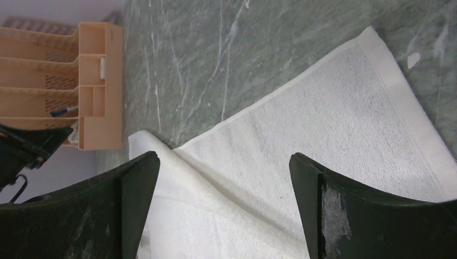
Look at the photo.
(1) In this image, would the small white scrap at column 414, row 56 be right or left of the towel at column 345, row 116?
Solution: Right.
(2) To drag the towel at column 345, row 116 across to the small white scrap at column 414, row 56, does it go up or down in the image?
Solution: Up.
